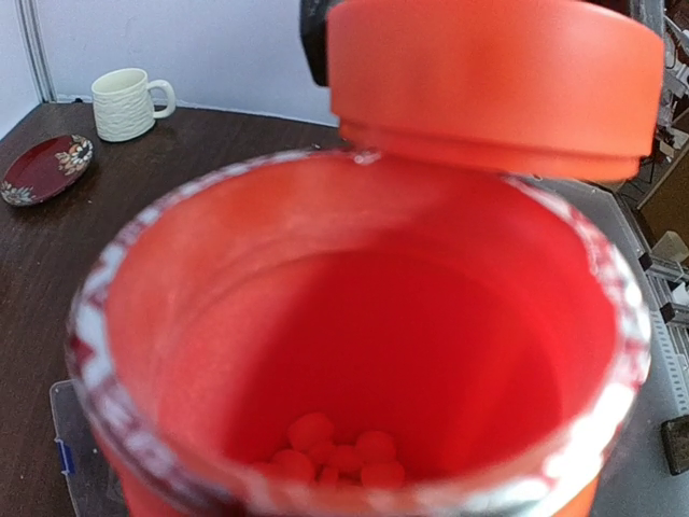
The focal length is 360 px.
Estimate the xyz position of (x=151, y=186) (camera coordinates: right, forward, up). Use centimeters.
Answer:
(-26.2, 41.1, 10.7)

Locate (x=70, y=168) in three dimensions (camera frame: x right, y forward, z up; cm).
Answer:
(-40.3, 39.3, 14.4)

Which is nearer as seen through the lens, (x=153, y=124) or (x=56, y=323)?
(x=56, y=323)

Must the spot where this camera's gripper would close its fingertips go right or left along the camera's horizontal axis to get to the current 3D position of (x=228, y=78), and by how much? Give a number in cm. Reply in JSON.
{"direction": "left", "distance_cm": 22.0}

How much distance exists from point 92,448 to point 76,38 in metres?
0.704

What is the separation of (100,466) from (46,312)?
0.173 m

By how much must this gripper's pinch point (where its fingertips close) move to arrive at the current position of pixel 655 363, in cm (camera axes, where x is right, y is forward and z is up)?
(44.8, 30.9, -8.7)

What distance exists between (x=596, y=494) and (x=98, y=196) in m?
0.690

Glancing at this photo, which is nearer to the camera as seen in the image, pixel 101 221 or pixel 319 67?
pixel 319 67

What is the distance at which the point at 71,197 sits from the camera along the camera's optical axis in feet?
1.227

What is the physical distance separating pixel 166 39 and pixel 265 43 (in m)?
0.184

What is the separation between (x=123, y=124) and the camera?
43.0 cm

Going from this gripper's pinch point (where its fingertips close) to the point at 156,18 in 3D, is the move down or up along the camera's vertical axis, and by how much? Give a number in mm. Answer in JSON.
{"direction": "up", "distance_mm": 478}

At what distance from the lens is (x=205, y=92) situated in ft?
1.859

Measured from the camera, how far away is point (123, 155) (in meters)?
0.437

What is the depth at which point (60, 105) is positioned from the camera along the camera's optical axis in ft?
1.616

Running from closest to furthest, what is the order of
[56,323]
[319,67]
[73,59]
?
1. [319,67]
2. [56,323]
3. [73,59]

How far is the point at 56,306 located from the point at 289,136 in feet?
1.308

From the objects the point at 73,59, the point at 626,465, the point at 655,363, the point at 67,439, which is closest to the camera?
the point at 67,439

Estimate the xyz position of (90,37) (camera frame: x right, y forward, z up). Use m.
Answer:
(-0.493, 0.457, 0.435)

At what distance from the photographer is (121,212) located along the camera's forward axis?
377 mm

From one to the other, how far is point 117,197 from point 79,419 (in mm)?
277

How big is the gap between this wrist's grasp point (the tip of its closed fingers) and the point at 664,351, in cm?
59.5

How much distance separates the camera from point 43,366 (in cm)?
25.2

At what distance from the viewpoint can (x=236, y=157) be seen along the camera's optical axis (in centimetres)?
47.2

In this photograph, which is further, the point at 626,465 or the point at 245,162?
the point at 245,162

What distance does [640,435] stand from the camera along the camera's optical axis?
1.071 ft
